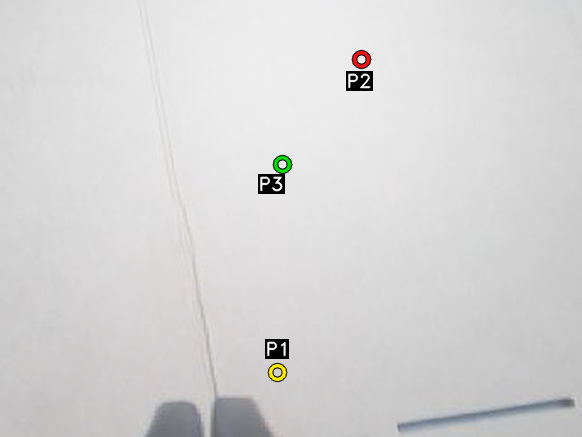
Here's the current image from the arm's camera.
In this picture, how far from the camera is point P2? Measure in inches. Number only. 13.4
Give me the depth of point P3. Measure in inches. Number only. 12.4
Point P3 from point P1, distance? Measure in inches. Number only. 3.2
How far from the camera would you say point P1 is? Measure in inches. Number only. 10.9
